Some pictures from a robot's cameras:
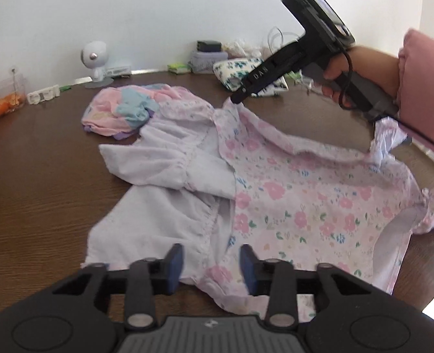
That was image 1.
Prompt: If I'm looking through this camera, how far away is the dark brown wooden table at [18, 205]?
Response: Approx. 22.7 cm.

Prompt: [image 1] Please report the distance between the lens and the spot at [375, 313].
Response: Approx. 5.1 cm.

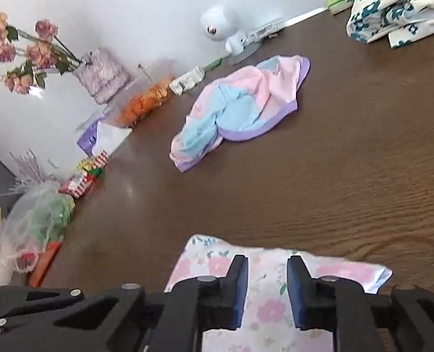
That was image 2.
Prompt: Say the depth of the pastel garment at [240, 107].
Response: Approx. 47.1 cm.

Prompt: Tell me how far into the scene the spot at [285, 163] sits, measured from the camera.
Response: Approx. 33.1 cm.

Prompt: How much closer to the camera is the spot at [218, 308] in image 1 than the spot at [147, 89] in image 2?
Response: 73.3 cm.

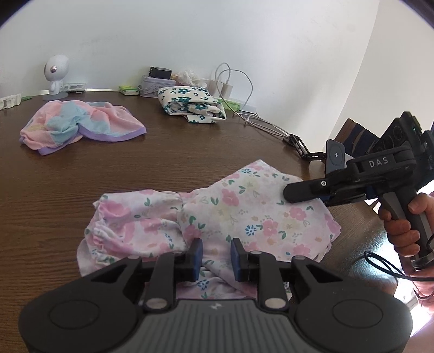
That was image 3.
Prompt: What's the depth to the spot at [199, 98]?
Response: Approx. 44.2 cm.

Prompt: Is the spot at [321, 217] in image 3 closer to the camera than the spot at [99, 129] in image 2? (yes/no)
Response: Yes.

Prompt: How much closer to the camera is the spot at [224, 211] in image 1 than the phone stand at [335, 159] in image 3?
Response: 15.4 cm.

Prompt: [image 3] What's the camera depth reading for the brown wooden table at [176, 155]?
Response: Approx. 30.2 cm.

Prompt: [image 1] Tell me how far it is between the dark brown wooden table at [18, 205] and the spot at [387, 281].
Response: Approx. 42.6 cm.

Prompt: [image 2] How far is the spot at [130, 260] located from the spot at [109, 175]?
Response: Approx. 38.1 cm.

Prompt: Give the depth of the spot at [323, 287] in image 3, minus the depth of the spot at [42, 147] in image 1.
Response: -26.8 cm.

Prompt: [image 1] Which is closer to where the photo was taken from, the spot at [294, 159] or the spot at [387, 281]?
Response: The spot at [387, 281].

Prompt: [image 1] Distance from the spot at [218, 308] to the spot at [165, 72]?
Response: Approx. 66.8 cm.

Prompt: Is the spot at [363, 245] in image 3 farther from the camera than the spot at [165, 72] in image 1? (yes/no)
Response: No.

